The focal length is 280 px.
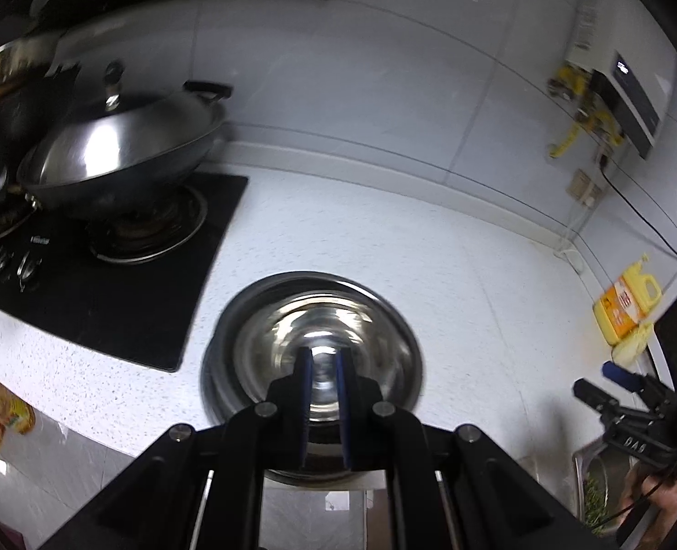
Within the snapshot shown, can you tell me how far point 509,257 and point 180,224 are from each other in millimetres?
668

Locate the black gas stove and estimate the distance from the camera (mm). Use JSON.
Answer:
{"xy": [100, 293], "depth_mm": 257}

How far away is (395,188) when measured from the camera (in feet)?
2.003

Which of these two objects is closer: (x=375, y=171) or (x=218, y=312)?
(x=218, y=312)

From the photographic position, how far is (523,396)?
1.043 ft

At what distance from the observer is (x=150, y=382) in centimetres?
21.8

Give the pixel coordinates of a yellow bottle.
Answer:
(626, 303)

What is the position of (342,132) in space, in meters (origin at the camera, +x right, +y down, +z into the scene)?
(0.011, -0.293, 0.527)

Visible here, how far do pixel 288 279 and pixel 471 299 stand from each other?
315mm

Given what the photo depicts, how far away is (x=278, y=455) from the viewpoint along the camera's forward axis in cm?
6.3

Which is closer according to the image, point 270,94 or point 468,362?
point 468,362

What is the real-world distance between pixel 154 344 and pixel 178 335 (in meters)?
0.030

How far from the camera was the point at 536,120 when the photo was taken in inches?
18.52

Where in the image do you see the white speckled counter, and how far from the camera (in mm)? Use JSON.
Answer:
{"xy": [397, 230], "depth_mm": 511}

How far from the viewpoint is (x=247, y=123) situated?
19.58 inches

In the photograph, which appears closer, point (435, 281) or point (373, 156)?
point (435, 281)

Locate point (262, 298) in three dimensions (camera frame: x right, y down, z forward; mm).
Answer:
(-68, 22, 248)

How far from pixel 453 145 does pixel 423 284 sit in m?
0.348

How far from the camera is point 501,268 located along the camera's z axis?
20.84 inches

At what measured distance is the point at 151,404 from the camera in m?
0.204

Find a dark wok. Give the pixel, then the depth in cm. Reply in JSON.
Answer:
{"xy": [119, 156], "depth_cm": 19.7}
